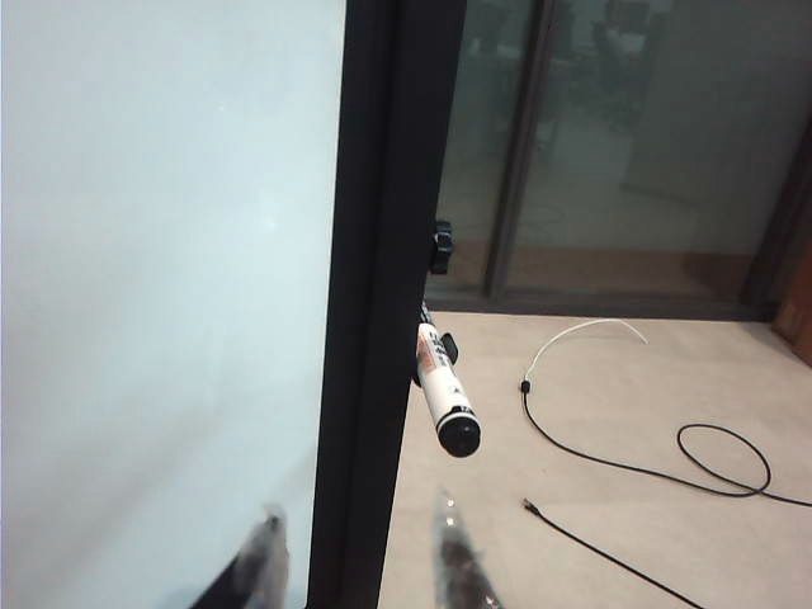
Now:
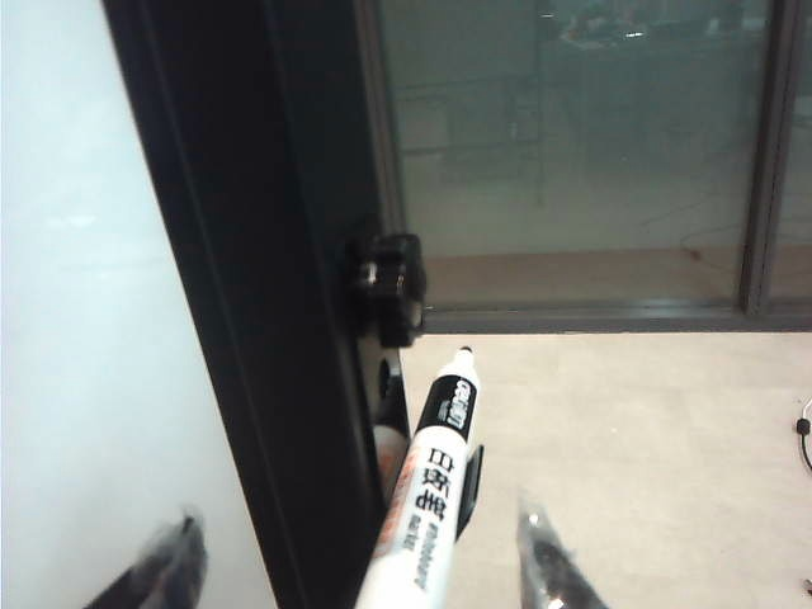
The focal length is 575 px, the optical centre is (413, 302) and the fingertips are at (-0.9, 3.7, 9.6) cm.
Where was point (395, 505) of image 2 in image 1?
[425, 353]
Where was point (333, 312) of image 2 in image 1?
[430, 255]
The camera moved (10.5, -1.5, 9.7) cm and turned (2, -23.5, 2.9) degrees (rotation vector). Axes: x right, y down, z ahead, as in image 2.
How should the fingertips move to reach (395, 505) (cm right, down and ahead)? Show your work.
In image 1: (425, 353)
Lens distortion: small
Without the rotation = (425, 353) rotated by (-2, 23.5, -2.9) degrees = (681, 373)
Shift in x = 681 - 395 = 286 px
Pixels from centre = 681 - 413 = 268 px
Depth = (focal length · move right - pixels from centre · move ahead) / shift = (575 · 10.5 - 268 · 9.7) / 286 = (6037.5 - 2599.6) / 286 = 3437.9 / 286 = 12.0 cm
Right of the camera = (x - centre x) · depth / focal length = (395 - 413) · 12.0 / 575 = -0.4 cm
Down from the camera = (y - centre y) · depth / focal length = (505 - 302) · 12.0 / 575 = 4.2 cm
From the fingertips = (right, down, depth) - fingertips = (-0.4, 4.2, 12.0) - (-0.9, 3.7, 9.6) = (0.5, 0.5, 2.4) cm
Between the fingers? no
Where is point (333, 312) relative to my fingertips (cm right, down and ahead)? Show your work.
In image 1: (430, 255)
Lens distortion: small
Without the rotation = (430, 255) rotated by (-2, 23.5, -2.9) degrees = (681, 264)
Shift in x = 681 - 333 = 348 px
Pixels from centre = 681 - 413 = 268 px
Depth = (focal length · move right - pixels from centre · move ahead) / shift = (575 · 10.5 - 268 · 9.7) / 348 = (6037.5 - 2599.6) / 348 = 3437.9 / 348 = 9.9 cm
Right of the camera = (x - centre x) · depth / focal length = (333 - 413) · 9.9 / 575 = -1.4 cm
Down from the camera = (y - centre y) · depth / focal length = (312 - 302) · 9.9 / 575 = 0.2 cm
From the fingertips = (right, down, depth) - fingertips = (-1.4, 0.2, 9.9) - (-0.9, 3.7, 9.6) = (-0.5, -3.5, 0.3) cm
Between the fingers? no
